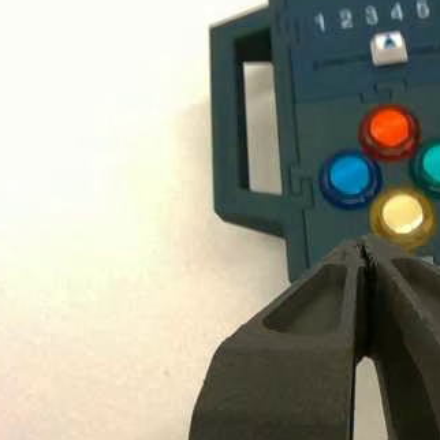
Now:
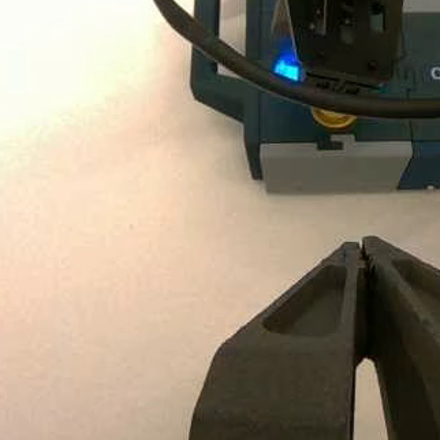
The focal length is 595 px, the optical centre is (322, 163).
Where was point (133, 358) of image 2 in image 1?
out of view
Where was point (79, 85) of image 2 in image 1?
[95, 198]
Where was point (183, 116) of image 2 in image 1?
[217, 225]
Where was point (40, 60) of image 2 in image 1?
[49, 173]
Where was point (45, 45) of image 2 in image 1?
[53, 154]
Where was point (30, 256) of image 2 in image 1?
[52, 419]
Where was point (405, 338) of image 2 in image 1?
on the gripper
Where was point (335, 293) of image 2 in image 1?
on the gripper
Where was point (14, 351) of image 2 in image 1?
out of view
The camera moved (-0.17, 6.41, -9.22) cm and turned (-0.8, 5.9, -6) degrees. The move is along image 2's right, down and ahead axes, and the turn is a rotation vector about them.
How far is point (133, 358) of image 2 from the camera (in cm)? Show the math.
Same point in image 1: out of view, so can't triangulate
Depth by eye ≈ 41.6 cm
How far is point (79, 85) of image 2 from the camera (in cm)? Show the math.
Same point in image 1: (95, 198)
Lens distortion: small
Without the rotation = (95, 198) rotated by (0.8, -5.9, 6) degrees = (20, 163)
Parallax in y = 163 - 85 = 78 px
Pixels from centre = 163 - 163 = 0 px
Depth = (focal length * move down - pixels from centre * move ahead) / parallax = (595 * 6.41 - 0 * (-9.22)) / 78 = (3813.95 - 0) / 78 = 3813.95 / 78 = 48.9 cm
